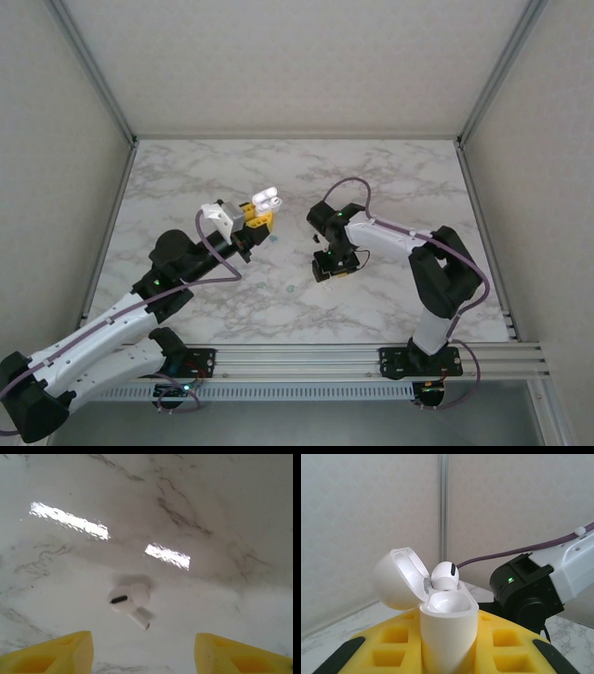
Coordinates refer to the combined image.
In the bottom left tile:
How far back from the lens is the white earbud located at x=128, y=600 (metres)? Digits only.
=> 0.112
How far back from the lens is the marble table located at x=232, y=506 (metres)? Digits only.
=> 0.093
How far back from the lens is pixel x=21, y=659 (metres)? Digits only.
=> 0.067
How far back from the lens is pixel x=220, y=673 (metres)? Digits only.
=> 0.065
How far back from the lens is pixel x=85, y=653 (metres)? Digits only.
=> 0.084
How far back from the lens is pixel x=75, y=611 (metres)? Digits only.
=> 0.138
